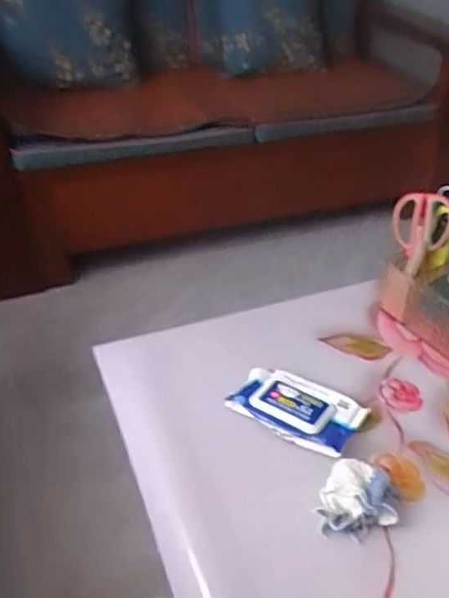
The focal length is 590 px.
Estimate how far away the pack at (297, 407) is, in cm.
71.8
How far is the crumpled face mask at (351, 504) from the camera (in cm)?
60.6
